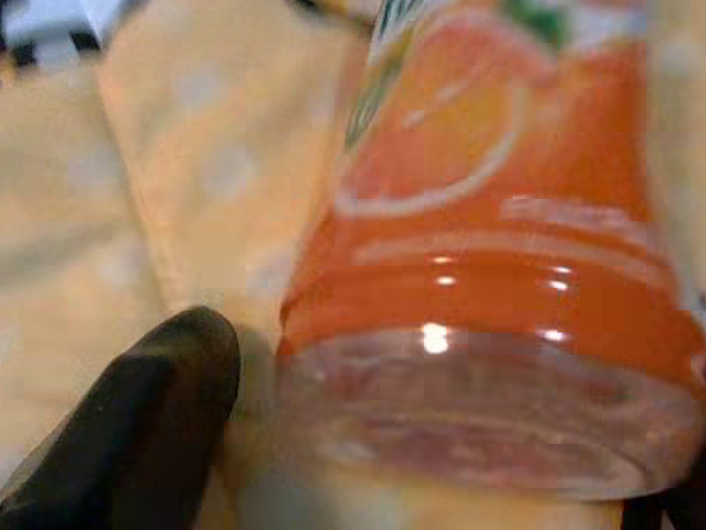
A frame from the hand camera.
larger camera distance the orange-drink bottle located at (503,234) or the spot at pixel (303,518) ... spot at pixel (303,518)
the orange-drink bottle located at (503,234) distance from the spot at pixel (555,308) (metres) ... 0.010
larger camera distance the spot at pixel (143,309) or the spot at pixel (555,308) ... spot at pixel (143,309)
